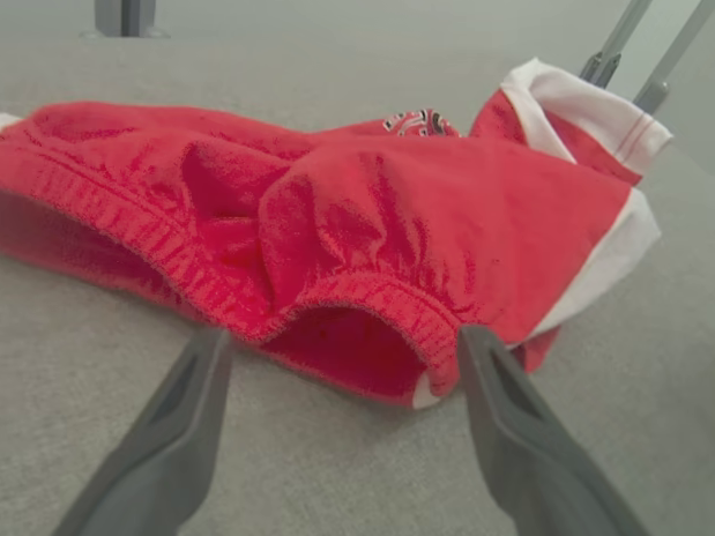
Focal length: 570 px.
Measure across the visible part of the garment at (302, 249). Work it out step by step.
Real size ≈ 21.6 cm
Opposite edges: (56, 271), (652, 218)
Apparent size = √((652 - 56)² + (271 - 218)²) = 598 px
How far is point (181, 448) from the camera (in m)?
0.08
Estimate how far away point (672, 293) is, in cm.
34.1
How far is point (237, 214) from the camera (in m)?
0.21
